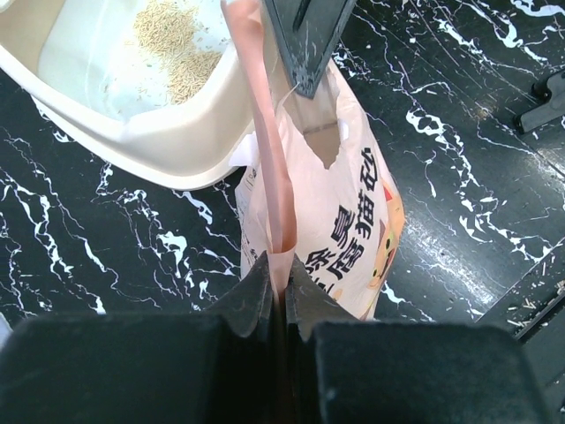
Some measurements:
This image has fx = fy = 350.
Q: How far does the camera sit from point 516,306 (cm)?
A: ~34.9 centimetres
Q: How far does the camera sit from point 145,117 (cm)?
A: ~25.5 centimetres
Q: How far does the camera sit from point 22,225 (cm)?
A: ~45.3 centimetres
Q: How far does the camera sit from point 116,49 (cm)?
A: ~44.4 centimetres
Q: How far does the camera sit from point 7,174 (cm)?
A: ~46.5 centimetres
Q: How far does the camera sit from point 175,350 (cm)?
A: ~3.2 centimetres
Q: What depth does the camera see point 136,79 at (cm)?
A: ~44.0 centimetres
